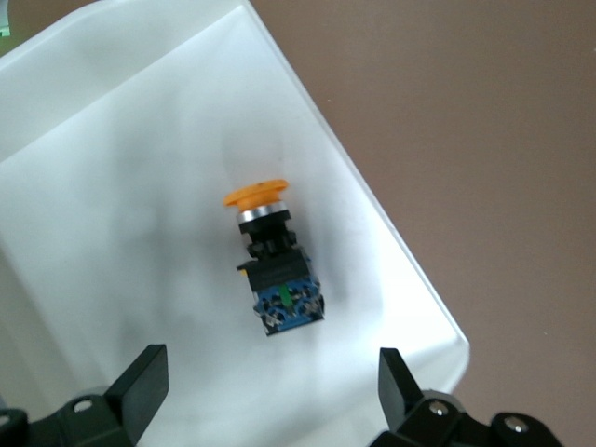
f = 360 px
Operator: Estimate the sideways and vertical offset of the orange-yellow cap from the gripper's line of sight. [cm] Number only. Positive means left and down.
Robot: (+0.9, -7.3)
